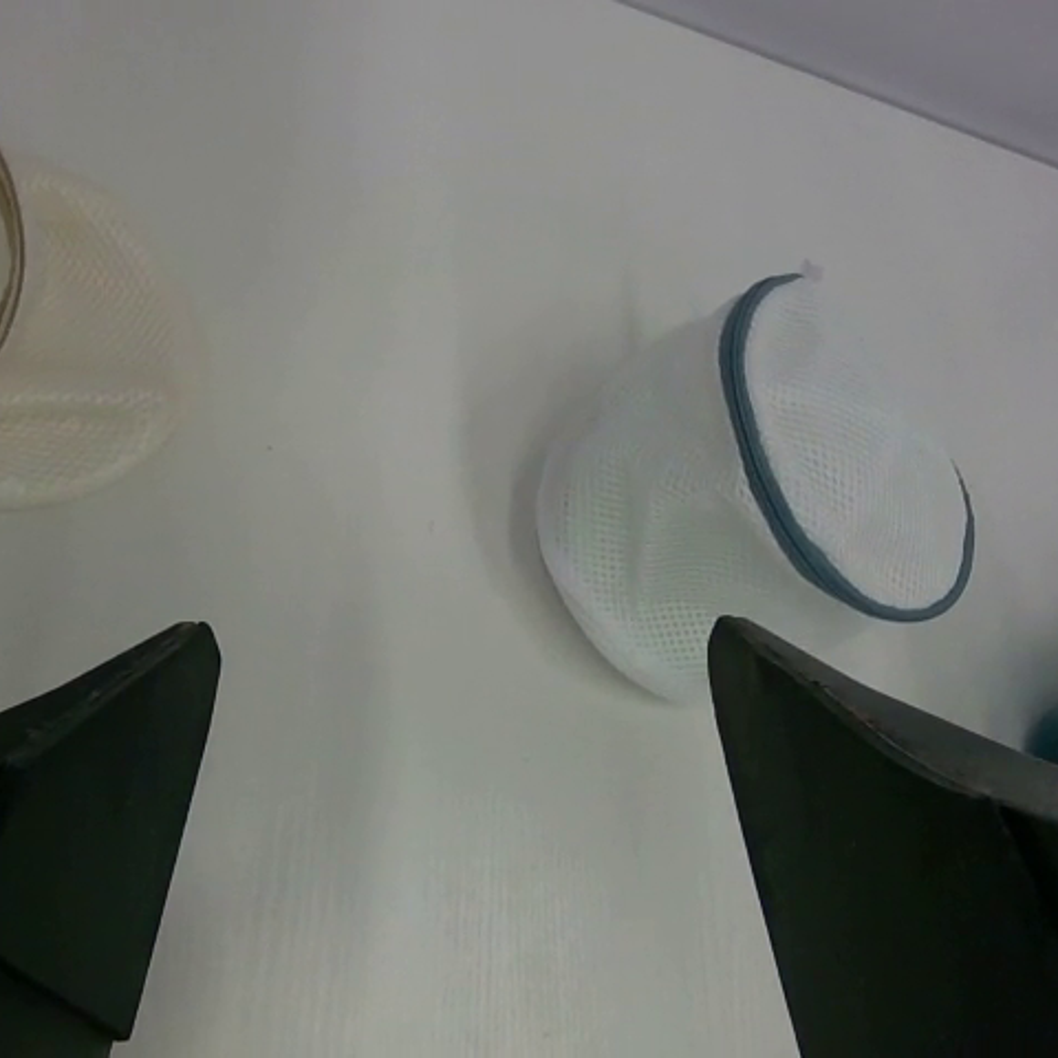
Pushing it toward the image centre, which direction does the blue zip strip go: right or left?
(A) left
(B) right
(A)

Does hugging the right side of the frame give more or less clearance from the blue zip strip than hugging the left side?
(A) less
(B) more
(A)

